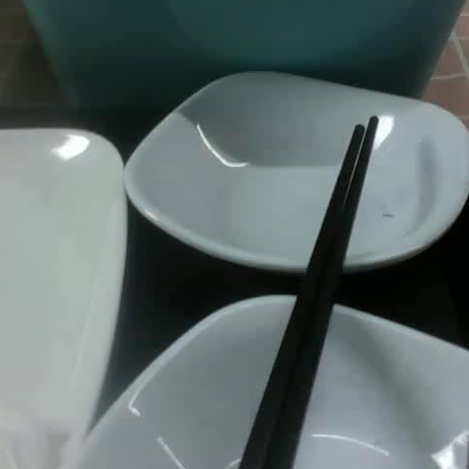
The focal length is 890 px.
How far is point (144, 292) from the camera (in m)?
0.335
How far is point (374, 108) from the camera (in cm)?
40.2
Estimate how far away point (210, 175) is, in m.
0.386
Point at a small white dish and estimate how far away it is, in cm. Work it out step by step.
Location: (233, 167)
Opposite edges: (140, 144), (460, 209)
Size in pixels = sqrt((460 - 140)^2 + (209 - 144)^2) = 327 px
True size: about 13.3 cm
Depth = focal length * true size / size in pixels = 890 * 13.3 / 327 = 36.2 cm
